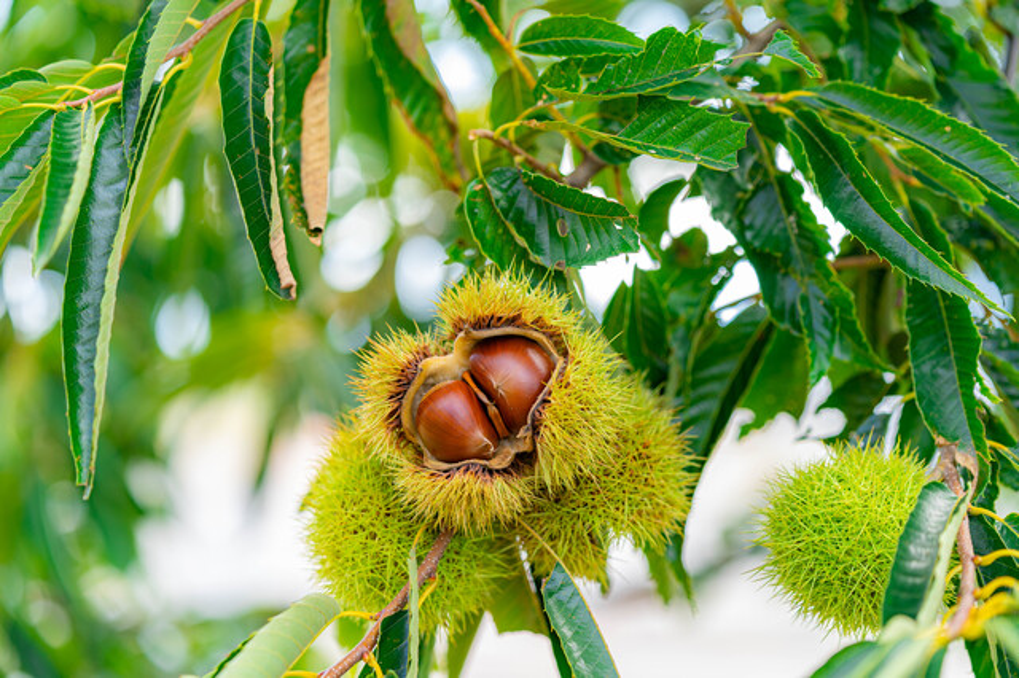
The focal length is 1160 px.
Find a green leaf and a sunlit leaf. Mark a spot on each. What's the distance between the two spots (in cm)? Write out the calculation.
Green leaf: at (94, 292), depth ≈ 32.9 cm
Sunlit leaf: at (255, 147), depth ≈ 36.2 cm
Offset in the image plane ≈ 6.0 cm
Depth offset = 36.2 - 32.9 = 3.3 cm
Total distance = √(offset in the image plane² + depth offset²) = √(6.0² + 3.3²) = 6.8 cm
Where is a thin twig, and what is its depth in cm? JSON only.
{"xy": [960, 541], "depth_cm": 33.0}
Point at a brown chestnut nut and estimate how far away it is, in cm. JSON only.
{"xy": [511, 376], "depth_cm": 38.6}
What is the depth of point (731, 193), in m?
0.434
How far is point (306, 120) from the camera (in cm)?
40.5
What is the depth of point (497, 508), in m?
0.366
